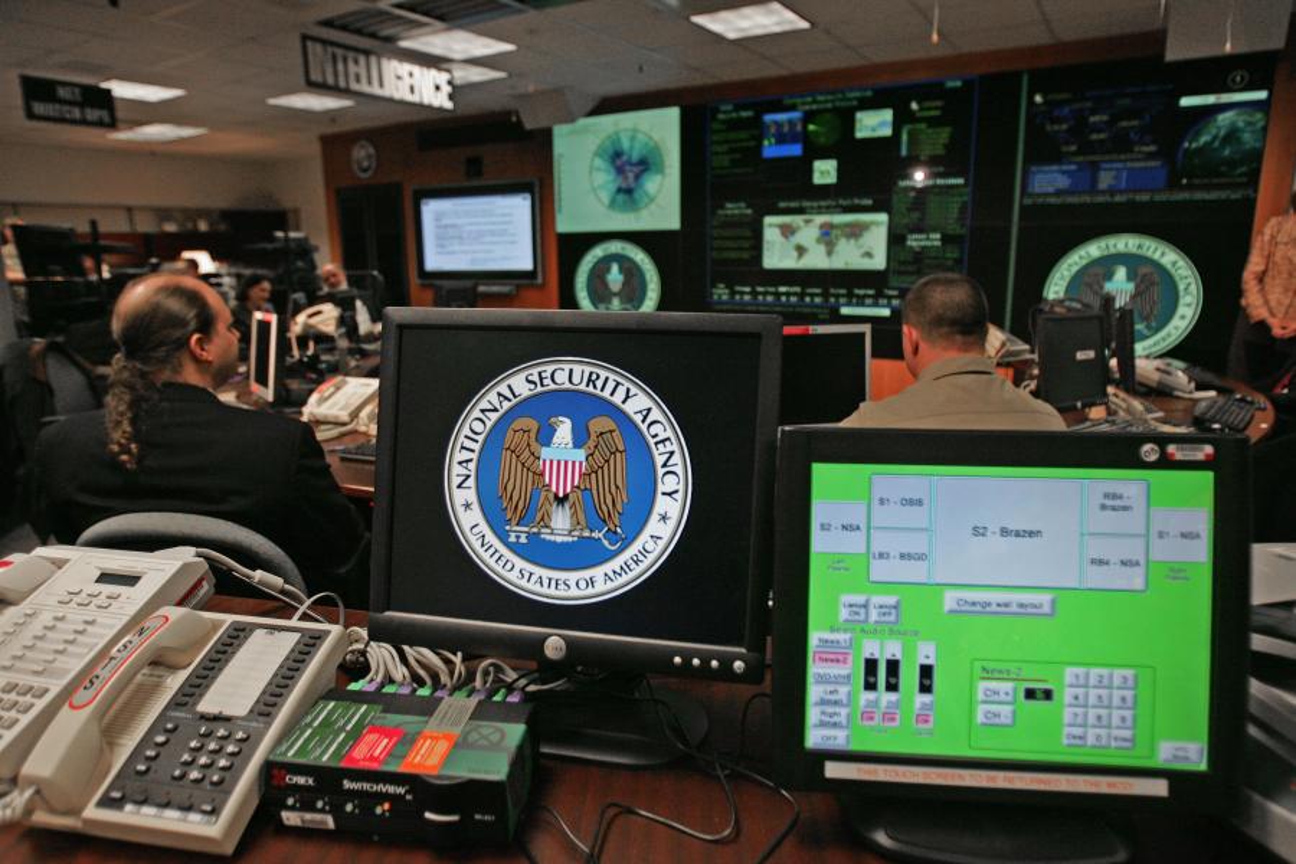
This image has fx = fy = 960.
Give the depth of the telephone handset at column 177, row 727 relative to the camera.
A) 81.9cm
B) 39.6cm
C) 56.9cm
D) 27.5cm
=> A
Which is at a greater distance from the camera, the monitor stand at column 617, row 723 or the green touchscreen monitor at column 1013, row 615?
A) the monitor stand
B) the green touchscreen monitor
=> A
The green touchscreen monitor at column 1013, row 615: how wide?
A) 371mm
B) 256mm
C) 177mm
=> A
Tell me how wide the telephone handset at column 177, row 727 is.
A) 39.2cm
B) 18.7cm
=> B
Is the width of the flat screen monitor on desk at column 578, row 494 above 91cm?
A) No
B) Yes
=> A
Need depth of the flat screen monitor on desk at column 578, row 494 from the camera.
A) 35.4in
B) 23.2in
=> A
